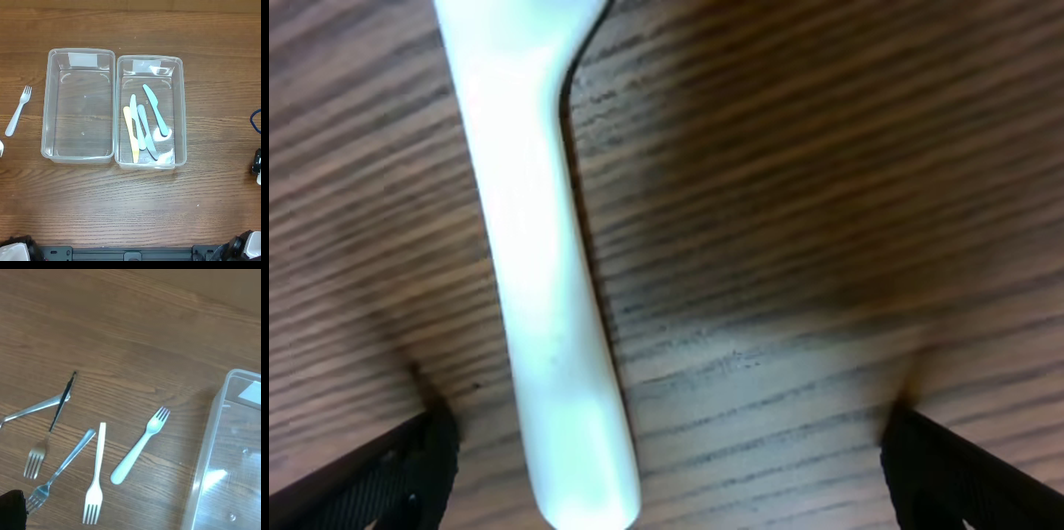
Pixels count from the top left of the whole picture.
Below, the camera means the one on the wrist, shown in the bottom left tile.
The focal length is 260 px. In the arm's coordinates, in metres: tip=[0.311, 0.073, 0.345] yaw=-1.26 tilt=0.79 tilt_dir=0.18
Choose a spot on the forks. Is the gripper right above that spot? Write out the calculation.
Forks: at (135, 447)
Going straight down, the gripper lands at: (123, 499)
Offset right in the image ≈ 0.016 m
Offset up in the image ≈ 0.086 m
Image right, in the arm's axes = (cos(yaw), sin(yaw)) = (cos(-1.26), sin(-1.26)) = (0.306, -0.952)
Image up, in the arm's axes = (-sin(yaw), cos(yaw)) = (0.952, 0.306)
Move = offset right * image right + offset up * image up = 0.016 * (0.306, -0.952) + 0.086 * (0.952, 0.306) = (0.087, 0.011) m
Target = tip + move = (0.311, 0.073) + (0.087, 0.011) = (0.398, 0.084) m
Length of the move = sqrt(0.087^2 + 0.011^2) = 0.088 m
Lined up (within 0.02 m)? 0.088 >= 0.02, so no
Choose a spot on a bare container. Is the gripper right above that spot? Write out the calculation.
Bare container: at (255, 483)
Going straight down, the gripper lands at: (123, 499)
Offset right in the image ≈ 0.234 m
Offset up in the image ≈ 0.029 m
Image right, in the arm's axes = (cos(yaw), sin(yaw)) = (cos(-1.26), sin(-1.26)) = (0.306, -0.952)
Image up, in the arm's axes = (-sin(yaw), cos(yaw)) = (0.952, 0.306)
Move = offset right * image right + offset up * image up = 0.234 * (0.306, -0.952) + 0.029 * (0.952, 0.306) = (0.099, -0.214) m
Target = tip + move = (0.311, 0.073) + (0.099, -0.214) = (0.410, -0.141) m
Length of the move = sqrt(0.099^2 + (-0.214)^2) = 0.236 m
Lined up (within 0.02 m)? 0.236 >= 0.02, so no
